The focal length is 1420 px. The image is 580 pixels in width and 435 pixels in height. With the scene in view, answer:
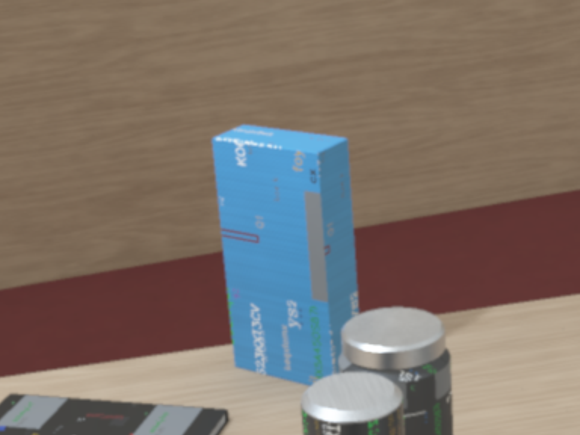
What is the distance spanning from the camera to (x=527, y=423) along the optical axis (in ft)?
3.16

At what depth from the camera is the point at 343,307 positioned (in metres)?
1.02

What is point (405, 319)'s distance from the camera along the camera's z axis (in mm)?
834

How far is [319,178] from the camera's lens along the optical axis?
0.98 meters

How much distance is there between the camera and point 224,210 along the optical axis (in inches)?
40.89

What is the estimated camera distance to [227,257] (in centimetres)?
105.2

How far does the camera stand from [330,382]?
743 millimetres

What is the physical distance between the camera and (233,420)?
100.1 cm
